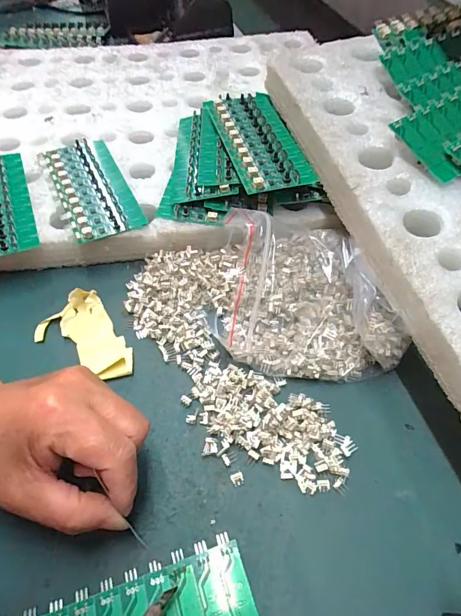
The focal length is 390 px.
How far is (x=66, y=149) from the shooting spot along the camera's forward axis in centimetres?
39.5

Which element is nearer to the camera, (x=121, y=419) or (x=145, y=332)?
(x=121, y=419)

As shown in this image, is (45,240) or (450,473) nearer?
(450,473)

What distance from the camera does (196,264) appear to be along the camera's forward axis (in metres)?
0.344

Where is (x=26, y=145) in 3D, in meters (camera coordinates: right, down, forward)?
(-0.213, -0.169, 0.406)

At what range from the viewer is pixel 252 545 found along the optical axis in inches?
9.24

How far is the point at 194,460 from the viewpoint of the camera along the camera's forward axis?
26.3 centimetres

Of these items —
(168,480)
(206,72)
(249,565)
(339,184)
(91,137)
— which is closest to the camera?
(249,565)

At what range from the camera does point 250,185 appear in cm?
31.6

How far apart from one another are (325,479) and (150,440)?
122mm

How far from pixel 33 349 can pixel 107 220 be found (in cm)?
12.4

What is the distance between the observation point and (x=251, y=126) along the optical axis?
1.217 ft

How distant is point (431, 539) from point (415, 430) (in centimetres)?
6.8

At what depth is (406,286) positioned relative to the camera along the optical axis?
256 millimetres

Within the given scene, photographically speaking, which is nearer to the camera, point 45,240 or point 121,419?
point 121,419

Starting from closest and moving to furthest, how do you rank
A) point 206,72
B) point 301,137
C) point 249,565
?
point 249,565 → point 301,137 → point 206,72

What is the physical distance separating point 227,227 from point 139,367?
0.466 ft

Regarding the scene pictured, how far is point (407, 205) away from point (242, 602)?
0.275 m

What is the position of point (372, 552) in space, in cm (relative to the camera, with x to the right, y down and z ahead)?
(8.6, 14.8, 23.3)

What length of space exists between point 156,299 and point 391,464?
0.216m

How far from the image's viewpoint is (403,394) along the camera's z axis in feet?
0.973

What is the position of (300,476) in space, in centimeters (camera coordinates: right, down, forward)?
(4.6, 11.1, 25.4)

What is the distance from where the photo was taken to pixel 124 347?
30.5 cm
